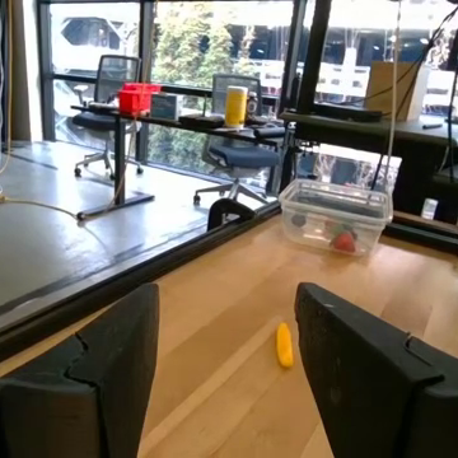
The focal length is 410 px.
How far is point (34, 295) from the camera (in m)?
1.998
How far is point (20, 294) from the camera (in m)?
2.004
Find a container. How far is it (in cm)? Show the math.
Location: (336, 216)
Edge pixels: (282, 208), (385, 226)
Apparent size = sqrt((385 - 282)**2 + (226 - 208)**2) = 105 px
Real size ~ 14.7 cm
Depth = focal length * real size / apparent size = 410 * 14.7 / 105 = 57.4 cm
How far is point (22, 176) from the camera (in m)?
3.774
